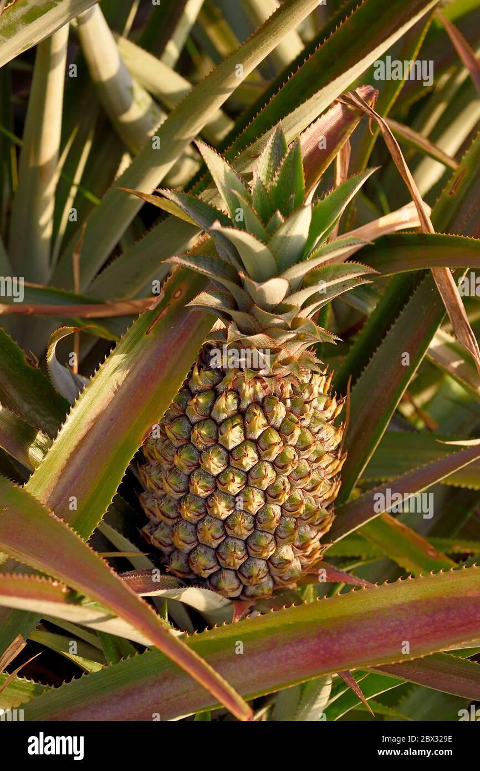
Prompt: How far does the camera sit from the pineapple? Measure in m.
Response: 0.568

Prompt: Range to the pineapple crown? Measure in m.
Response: 0.531

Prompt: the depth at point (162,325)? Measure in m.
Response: 0.583

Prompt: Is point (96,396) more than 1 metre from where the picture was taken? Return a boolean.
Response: false

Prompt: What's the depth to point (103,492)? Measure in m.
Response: 0.550

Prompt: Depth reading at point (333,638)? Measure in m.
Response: 0.534

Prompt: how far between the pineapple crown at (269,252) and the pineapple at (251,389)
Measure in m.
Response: 0.088

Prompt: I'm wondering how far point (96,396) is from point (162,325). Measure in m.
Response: 0.062

